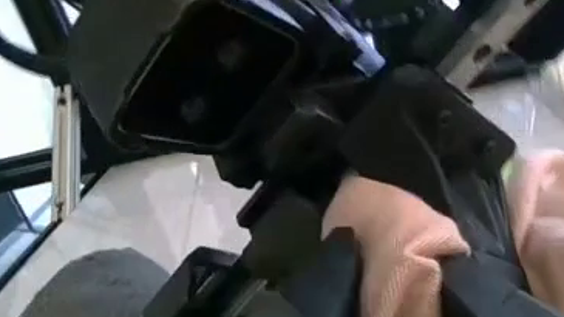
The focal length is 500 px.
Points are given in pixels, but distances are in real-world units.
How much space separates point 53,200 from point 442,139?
0.50 meters

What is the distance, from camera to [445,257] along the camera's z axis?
8.6 cm

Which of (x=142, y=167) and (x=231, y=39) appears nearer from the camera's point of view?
(x=231, y=39)

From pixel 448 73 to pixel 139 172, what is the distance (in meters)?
0.51

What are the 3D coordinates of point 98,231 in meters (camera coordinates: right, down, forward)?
(-0.169, 0.067, 0.483)

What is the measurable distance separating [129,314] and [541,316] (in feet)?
0.67

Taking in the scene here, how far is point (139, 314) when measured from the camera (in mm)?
232

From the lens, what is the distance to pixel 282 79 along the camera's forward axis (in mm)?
141

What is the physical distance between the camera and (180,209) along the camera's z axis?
48.2 centimetres

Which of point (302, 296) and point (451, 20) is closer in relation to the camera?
point (302, 296)

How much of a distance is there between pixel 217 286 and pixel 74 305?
0.11 m

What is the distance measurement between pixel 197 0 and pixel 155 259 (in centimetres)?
33.2

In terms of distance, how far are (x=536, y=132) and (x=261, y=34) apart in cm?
37.2

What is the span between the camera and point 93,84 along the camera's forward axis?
0.416ft

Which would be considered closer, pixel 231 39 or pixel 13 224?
pixel 231 39

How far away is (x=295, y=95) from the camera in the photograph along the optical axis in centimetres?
14.3

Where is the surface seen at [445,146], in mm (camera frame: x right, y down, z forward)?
(43, -3, 128)

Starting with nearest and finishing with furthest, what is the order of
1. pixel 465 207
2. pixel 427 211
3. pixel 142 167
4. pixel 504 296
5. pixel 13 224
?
1. pixel 504 296
2. pixel 427 211
3. pixel 465 207
4. pixel 142 167
5. pixel 13 224

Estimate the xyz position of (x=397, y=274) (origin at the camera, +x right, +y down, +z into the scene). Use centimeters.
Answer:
(2.0, 1.9, 8.2)

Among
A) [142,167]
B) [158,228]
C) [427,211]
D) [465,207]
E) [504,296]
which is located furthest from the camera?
[142,167]

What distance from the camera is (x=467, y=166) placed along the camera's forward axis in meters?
0.13

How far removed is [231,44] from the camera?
12.5 cm

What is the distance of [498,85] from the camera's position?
0.54m
